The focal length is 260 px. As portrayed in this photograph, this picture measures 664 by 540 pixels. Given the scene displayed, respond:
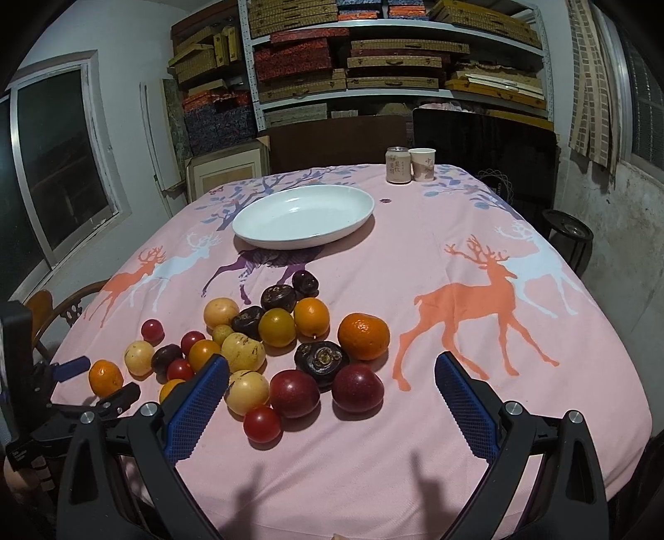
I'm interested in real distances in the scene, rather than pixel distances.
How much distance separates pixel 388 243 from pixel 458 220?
0.495 ft

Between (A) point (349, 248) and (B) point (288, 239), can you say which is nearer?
(B) point (288, 239)

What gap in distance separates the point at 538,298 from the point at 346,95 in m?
1.447

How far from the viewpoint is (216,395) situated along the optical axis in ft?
0.303

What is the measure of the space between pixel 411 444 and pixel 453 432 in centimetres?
3.4

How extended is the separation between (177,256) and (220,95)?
174.4 centimetres

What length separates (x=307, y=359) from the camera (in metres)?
0.209

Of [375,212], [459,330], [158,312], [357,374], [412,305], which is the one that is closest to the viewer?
[357,374]

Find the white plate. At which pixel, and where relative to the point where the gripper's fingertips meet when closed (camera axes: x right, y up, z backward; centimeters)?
(305, 218), offset (-5.5, 15.8, -34.2)

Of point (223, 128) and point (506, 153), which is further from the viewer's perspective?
point (223, 128)

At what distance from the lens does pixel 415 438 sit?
0.513ft

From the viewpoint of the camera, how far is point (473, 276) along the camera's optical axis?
29.4 centimetres

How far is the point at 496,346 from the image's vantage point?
0.210m

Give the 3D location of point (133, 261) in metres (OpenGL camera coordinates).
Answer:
(-0.431, 0.048, -0.424)

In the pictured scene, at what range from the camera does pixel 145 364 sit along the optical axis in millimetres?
216

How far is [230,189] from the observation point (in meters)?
0.742

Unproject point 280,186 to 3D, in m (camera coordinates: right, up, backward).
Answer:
(-0.153, 0.278, -0.686)

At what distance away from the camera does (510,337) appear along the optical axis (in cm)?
21.3
